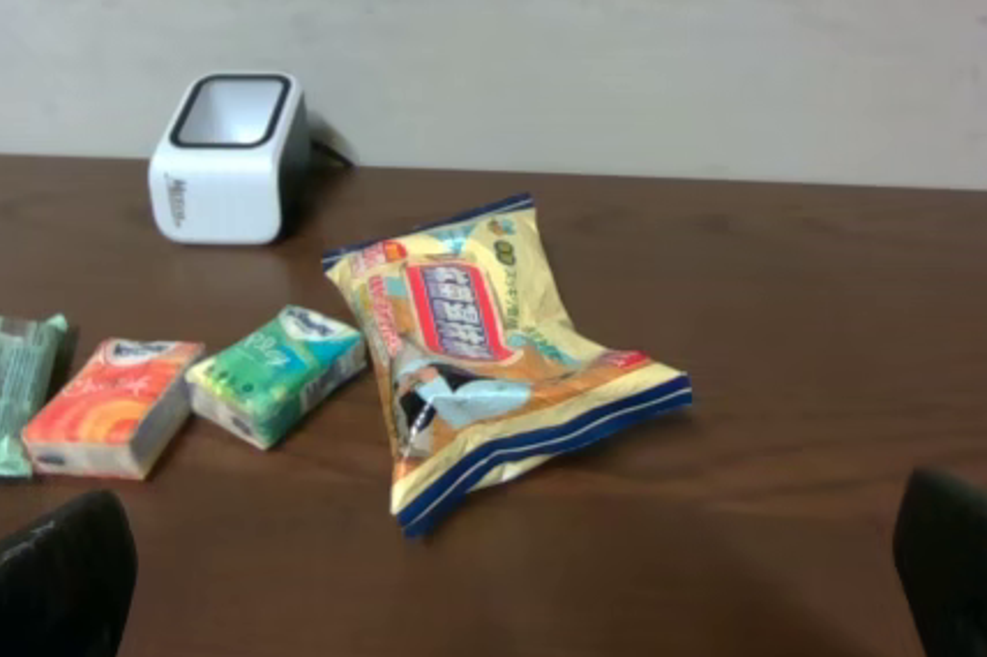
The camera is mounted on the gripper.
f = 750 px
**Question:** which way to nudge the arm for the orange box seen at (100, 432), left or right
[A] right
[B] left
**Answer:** B

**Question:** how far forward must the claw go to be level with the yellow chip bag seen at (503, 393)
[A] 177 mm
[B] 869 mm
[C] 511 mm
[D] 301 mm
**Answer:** A

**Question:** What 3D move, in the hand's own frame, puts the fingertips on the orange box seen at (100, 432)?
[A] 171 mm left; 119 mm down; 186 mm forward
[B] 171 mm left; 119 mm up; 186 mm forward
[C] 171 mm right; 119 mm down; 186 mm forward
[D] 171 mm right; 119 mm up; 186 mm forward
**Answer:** A

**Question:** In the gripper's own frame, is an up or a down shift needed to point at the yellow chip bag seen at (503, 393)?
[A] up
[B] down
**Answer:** B

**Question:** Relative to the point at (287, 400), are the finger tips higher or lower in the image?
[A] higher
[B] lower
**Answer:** B

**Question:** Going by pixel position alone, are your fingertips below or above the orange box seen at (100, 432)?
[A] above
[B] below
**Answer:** B

